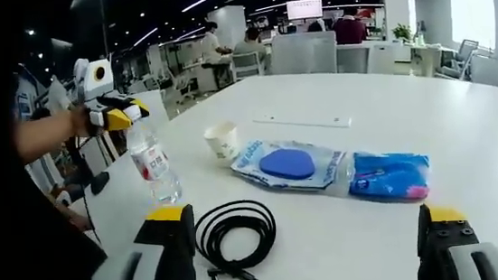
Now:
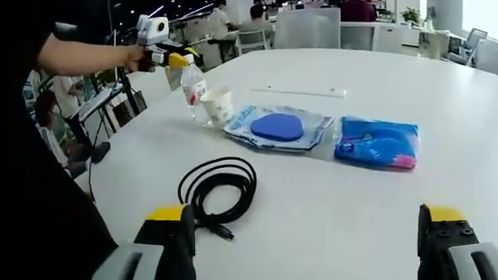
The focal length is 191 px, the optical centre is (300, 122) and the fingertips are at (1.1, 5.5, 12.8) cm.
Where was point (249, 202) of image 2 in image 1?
[269, 246]
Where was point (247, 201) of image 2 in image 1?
[267, 246]
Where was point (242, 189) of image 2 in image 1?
[260, 232]
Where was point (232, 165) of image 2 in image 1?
[247, 208]
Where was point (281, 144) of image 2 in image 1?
[294, 182]
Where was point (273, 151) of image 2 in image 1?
[286, 190]
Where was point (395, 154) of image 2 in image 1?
[408, 186]
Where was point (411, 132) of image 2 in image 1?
[422, 163]
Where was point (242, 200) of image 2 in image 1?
[262, 245]
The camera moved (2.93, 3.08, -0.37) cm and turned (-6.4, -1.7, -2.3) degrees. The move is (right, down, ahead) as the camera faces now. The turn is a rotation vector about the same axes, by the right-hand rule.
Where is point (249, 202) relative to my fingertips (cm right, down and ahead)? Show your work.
Match in image 1: (269, 246)
Lens distortion: large, but it has little effect on this depth
Without the rotation = (269, 246) rotated by (6.4, 1.7, 2.3) degrees = (272, 216)
Parallax in x = 272 - 249 = 23 px
Pixels from centre = 272 - 300 = -28 px
Depth = (focal length * move right - pixels from centre * move ahead) / parallax = (191 * 2.93 - (-28) * (-0.37)) / 23 = (559.63 - 10.36) / 23 = 549.27 / 23 = 23.9 cm
Right of the camera: about -7.0 cm
Down from the camera: about 10.9 cm
From the fingertips = (right, down, depth) - fingertips = (-7.0, 10.9, 23.9) - (1.1, 5.5, 12.8) = (-8.1, 5.4, 11.1) cm
Between the fingers? no
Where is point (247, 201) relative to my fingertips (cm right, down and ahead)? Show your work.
Match in image 1: (267, 246)
Lens distortion: large, but it has little effect on this depth
Without the rotation = (267, 246) rotated by (6.4, 1.7, 2.3) degrees = (270, 216)
Parallax in x = 270 - 247 = 23 px
Pixels from centre = 270 - 300 = -30 px
Depth = (focal length * move right - pixels from centre * move ahead) / parallax = (191 * 2.93 - (-30) * (-0.37)) / 23 = (559.63 - 11.1) / 23 = 548.53 / 23 = 23.8 cm
Right of the camera: about -7.4 cm
Down from the camera: about 10.9 cm
From the fingertips = (right, down, depth) - fingertips = (-7.4, 10.9, 23.8) - (1.1, 5.5, 12.8) = (-8.5, 5.4, 11.0) cm
Between the fingers? no
